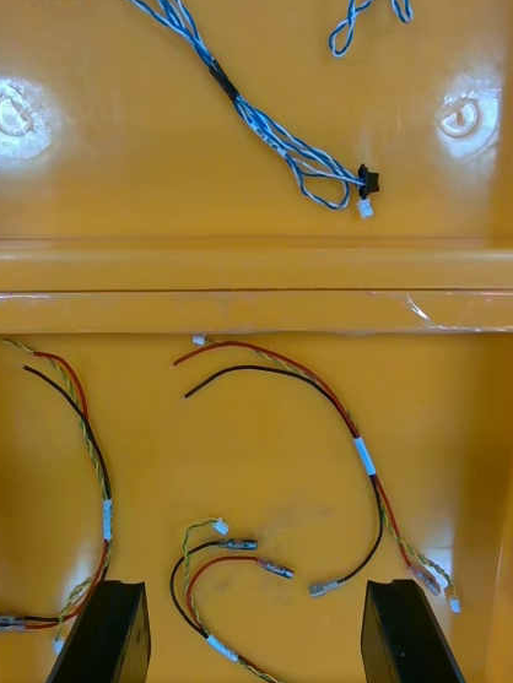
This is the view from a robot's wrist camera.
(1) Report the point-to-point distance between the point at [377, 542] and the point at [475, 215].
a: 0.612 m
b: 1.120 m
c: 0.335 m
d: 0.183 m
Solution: d: 0.183 m
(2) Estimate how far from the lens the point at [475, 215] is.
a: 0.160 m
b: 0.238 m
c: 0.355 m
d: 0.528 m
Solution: b: 0.238 m
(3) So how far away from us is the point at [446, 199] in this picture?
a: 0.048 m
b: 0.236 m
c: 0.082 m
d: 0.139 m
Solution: b: 0.236 m
